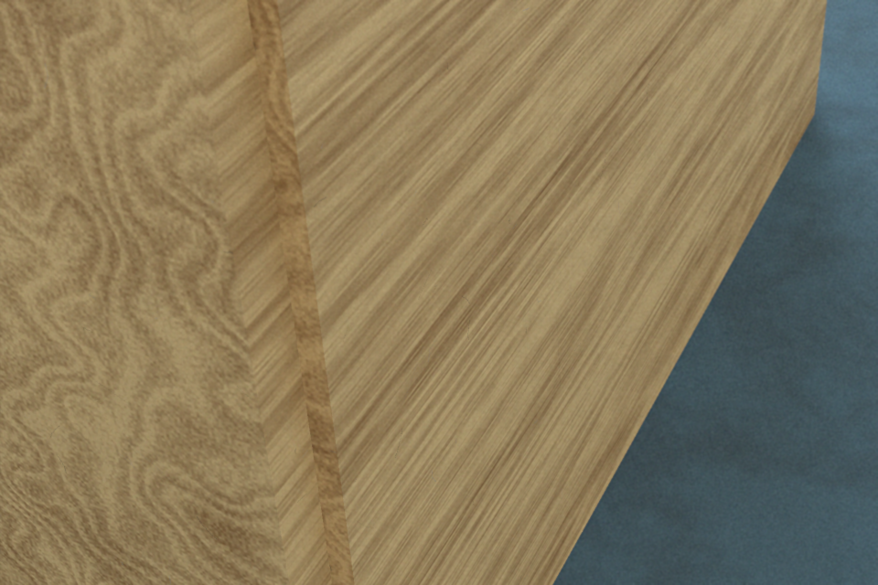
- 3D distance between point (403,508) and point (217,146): 7.2 cm.
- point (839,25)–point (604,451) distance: 22.3 cm.
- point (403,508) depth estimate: 19.4 cm.
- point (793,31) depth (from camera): 35.4 cm.
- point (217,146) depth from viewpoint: 13.9 cm.
